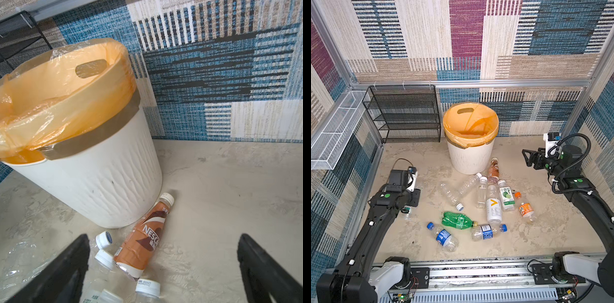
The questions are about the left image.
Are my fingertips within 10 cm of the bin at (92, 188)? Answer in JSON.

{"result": false}

